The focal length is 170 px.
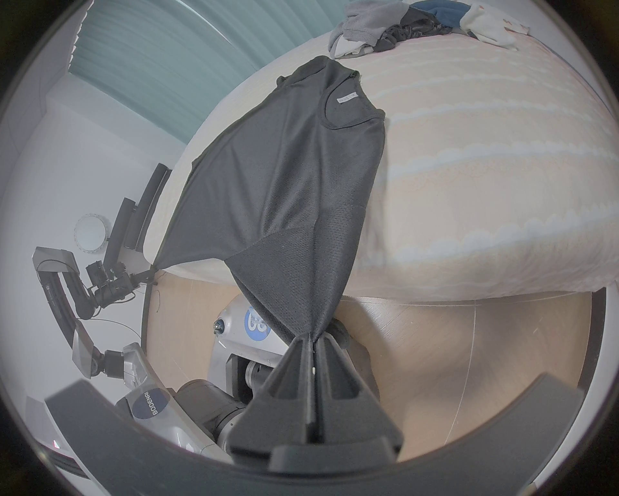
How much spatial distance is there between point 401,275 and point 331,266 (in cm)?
7.3

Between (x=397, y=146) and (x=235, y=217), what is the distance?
241 millimetres

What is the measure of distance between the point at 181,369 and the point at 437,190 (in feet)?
5.558

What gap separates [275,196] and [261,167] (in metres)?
0.093

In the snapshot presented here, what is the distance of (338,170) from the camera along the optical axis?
0.162 m

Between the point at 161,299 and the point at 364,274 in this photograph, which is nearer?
the point at 364,274

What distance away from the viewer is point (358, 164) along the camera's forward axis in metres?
0.148

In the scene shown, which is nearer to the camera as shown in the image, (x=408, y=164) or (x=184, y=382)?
(x=408, y=164)

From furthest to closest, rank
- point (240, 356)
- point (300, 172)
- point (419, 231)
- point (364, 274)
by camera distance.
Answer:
point (240, 356)
point (300, 172)
point (364, 274)
point (419, 231)

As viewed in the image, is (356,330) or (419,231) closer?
(419,231)

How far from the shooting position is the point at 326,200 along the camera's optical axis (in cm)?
15.7

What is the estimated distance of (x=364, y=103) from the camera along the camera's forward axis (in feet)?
0.574

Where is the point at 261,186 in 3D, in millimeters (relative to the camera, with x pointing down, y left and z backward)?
(-92, 72, -240)

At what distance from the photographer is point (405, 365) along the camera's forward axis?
37.8 cm

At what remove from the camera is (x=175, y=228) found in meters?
0.392

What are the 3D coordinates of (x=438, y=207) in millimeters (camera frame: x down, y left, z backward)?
(-31, -101, -109)

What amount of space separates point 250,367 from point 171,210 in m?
0.611

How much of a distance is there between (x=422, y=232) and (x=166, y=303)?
2097 millimetres

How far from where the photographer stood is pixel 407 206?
123mm

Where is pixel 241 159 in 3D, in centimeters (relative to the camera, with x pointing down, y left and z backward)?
(-18.1, 13.8, -30.4)

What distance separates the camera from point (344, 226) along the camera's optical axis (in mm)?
128

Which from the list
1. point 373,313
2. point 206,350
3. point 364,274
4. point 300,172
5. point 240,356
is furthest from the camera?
point 206,350

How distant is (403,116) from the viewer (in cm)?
14.4
